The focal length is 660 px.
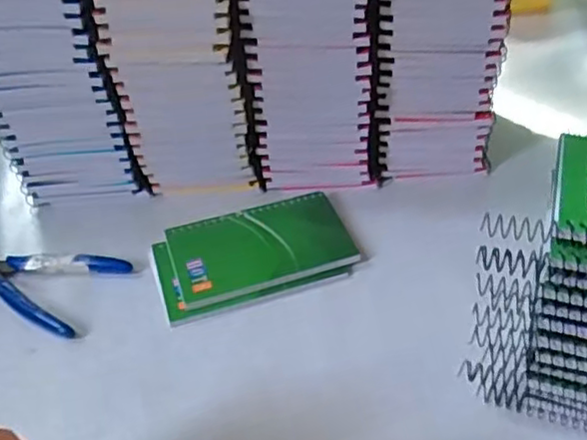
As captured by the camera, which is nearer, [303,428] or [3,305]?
[303,428]

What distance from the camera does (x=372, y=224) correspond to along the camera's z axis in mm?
517

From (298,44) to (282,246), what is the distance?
0.485 ft

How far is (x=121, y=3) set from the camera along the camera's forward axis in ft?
1.440

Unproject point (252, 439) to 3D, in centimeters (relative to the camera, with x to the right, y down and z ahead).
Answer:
(-2.4, 13.0, 39.7)

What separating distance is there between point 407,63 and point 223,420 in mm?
284

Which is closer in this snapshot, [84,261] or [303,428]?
[303,428]

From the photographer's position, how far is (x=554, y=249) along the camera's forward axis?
1.025ft

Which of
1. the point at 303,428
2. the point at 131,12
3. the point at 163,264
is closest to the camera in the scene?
the point at 303,428

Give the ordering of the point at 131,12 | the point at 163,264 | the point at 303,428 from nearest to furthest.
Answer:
the point at 303,428 < the point at 131,12 < the point at 163,264

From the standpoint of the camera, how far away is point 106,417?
1.328 feet

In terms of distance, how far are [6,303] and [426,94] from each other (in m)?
0.345

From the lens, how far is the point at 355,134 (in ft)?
1.686

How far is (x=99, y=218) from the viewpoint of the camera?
535 millimetres

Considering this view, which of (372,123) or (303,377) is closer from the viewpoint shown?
(303,377)

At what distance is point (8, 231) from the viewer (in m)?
0.526

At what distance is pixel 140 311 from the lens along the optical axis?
1.518 feet

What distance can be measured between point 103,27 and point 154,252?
0.165 m

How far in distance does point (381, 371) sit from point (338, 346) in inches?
1.34

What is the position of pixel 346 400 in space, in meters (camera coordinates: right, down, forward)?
(0.033, 0.112, 0.411)

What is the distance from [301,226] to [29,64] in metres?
0.228

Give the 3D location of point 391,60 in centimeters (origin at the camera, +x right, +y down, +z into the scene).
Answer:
(7.4, -12.0, 48.6)

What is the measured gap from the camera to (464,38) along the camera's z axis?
469 mm
